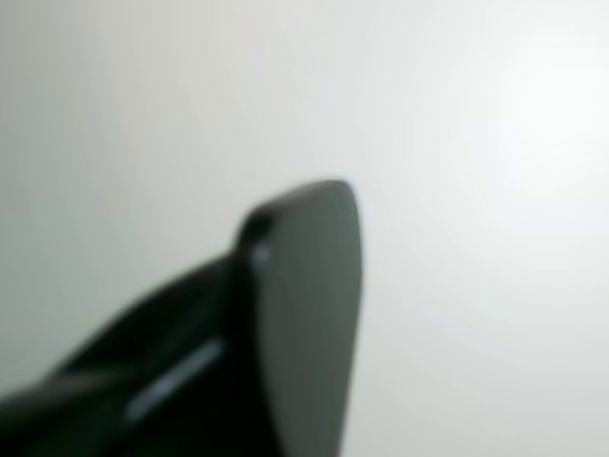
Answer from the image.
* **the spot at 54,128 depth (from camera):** 212 millimeters
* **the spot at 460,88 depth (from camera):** 203 millimeters
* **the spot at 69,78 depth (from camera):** 218 millimeters
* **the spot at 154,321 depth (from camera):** 87 millimeters
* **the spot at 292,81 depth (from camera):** 210 millimeters
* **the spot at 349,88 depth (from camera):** 207 millimeters
